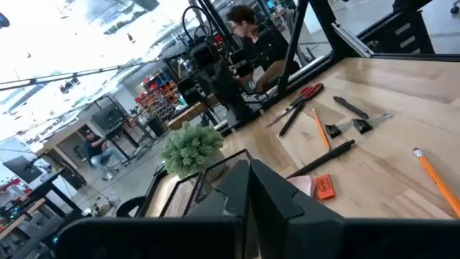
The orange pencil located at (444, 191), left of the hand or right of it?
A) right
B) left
A
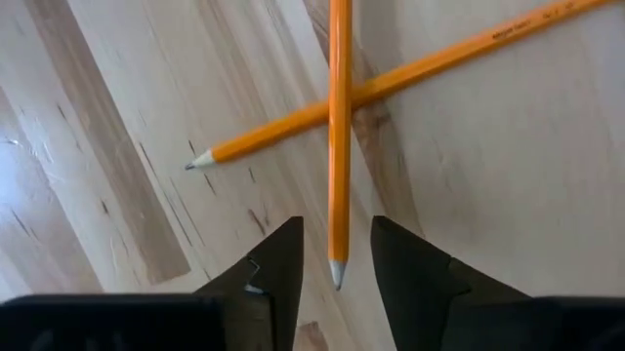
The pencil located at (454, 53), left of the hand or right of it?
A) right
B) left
A
